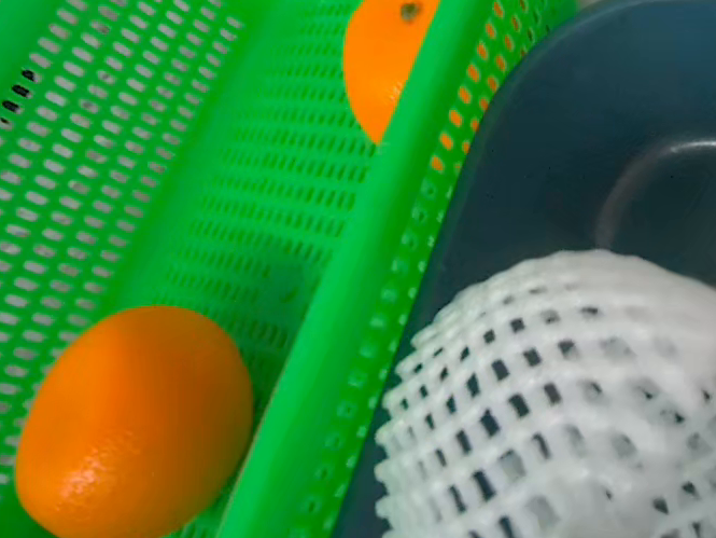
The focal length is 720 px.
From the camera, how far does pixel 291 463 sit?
6.51 inches

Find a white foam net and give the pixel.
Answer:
(622, 378)

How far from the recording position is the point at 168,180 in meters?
0.400

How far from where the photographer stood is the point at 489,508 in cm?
12.8

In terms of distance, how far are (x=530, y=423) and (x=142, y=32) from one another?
0.316 m

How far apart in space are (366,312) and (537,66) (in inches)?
3.24

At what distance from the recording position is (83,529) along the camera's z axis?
284 millimetres

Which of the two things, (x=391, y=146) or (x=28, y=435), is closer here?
(x=391, y=146)

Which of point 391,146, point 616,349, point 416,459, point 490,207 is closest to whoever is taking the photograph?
point 616,349

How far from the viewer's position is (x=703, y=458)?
0.112 m

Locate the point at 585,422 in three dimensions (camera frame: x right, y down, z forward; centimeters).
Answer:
(3.8, 2.4, 12.0)

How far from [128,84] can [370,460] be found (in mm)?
257

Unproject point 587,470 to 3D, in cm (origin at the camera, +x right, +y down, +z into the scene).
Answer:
(3.7, 3.1, 11.7)

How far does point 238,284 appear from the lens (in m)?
0.350

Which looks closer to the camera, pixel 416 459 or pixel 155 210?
pixel 416 459

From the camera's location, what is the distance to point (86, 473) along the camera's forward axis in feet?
0.904

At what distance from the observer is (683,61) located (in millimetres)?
191
